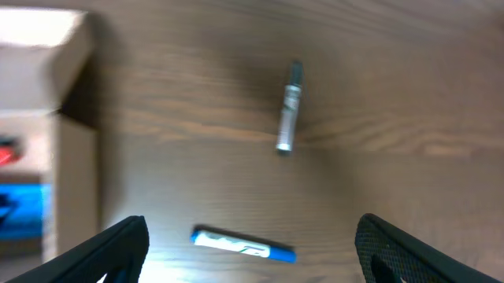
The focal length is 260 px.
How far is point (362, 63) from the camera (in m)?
0.411
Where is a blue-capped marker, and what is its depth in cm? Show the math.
Pixel: (205, 238)
Opposite edges: (191, 235), (296, 255)
Apparent span = √((296 - 191)² + (255 - 235)²) = 107 px
Real span ≈ 13.8 cm
Distance from the camera = focal length · real span / apparent span = 260 · 13.8 / 107 = 33.5 cm
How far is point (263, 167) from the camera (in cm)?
35.4
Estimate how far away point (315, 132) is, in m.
0.377
